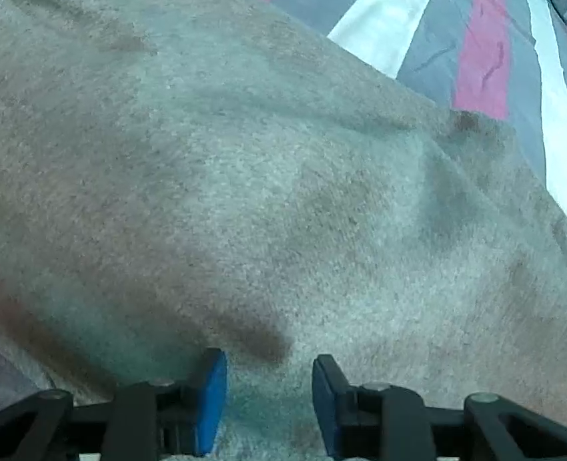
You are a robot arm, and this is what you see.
Which one's further back, pixel (495,61) or pixel (225,291)? pixel (495,61)
What's the distance from my viewpoint to pixel (26,241)? A rough figure will do. approx. 138 millimetres
whether pixel (437,7) is farther from the viewer than pixel (31,417)
Write 1 for yes and 0 for no. 1
What distance is pixel (53,368) from the camera at? A rough figure will do. approx. 135 millimetres
Report the depth value at pixel (101,337). A rough figure will do. approx. 138 millimetres
